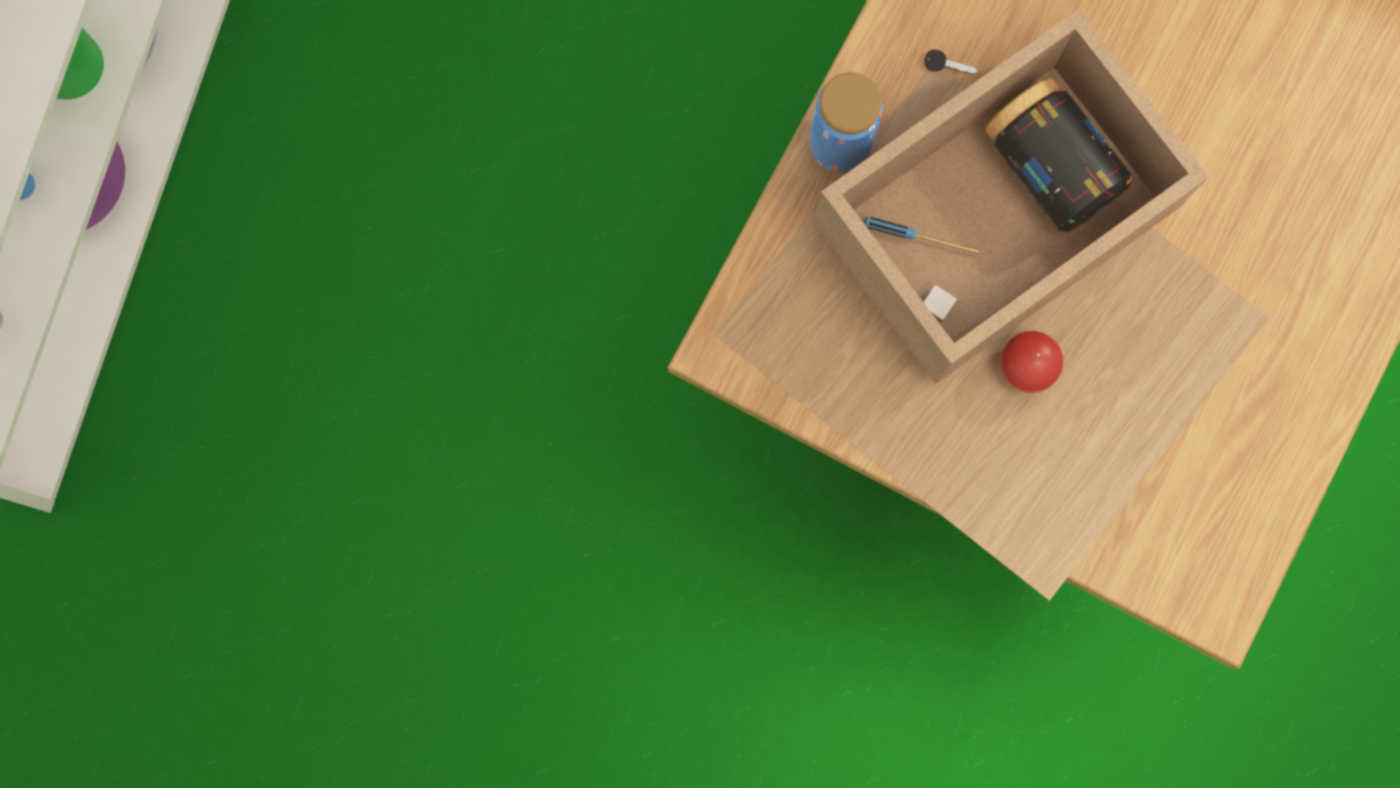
Operator: Please compute the straight-line distance between the cube at (939, 303) and the jar at (845, 121). In meters, please.
Robot: It comes to 0.21m.
Operator: How far is the screwdriver at (904, 232) away from the spot at (1034, 172)? In meters, please.
Robot: Close to 0.14m.
Operator: I want to know how far the cube at (939, 303) is from the camera. In meters, please.
Robot: That's 1.96m.
Operator: If I'm looking through this camera, how far away is the key at (942, 62)? In meters, please.
Robot: Roughly 2.02m from the viewpoint.
